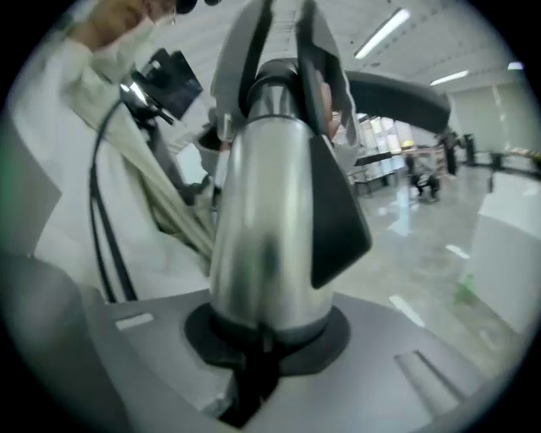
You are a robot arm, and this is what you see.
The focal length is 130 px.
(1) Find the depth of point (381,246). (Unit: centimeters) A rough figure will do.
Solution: 109 centimeters.
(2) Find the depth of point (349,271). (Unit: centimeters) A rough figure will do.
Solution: 103 centimeters.
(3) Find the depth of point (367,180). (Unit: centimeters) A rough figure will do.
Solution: 233 centimeters.
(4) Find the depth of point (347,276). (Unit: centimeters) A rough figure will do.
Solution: 99 centimeters.
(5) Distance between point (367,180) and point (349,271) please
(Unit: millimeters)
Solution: 2282 millimeters.
